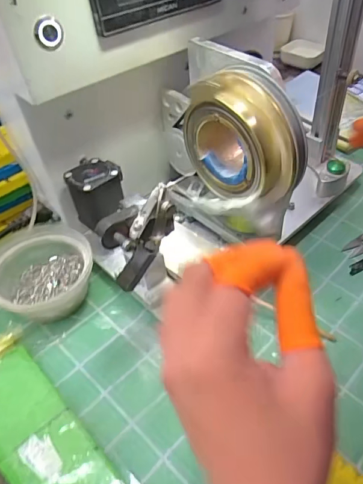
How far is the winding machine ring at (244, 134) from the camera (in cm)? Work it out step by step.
Opposite edges: (241, 66), (241, 198)
True size ~ 11.3 cm
Size in pixels = 198 - 66 = 132 px
Focal length ~ 390 px
Depth = focal length * true size / size in pixels = 390 * 11.3 / 132 = 33.4 cm
